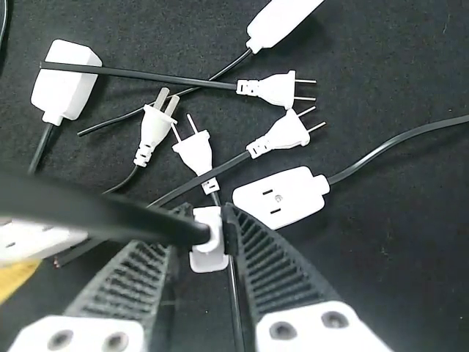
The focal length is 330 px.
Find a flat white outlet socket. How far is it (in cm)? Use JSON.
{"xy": [282, 193], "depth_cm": 19.5}
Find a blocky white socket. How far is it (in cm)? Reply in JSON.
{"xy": [67, 88], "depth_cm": 22.2}
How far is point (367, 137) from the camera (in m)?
0.219
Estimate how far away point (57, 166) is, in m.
0.229
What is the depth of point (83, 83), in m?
0.227
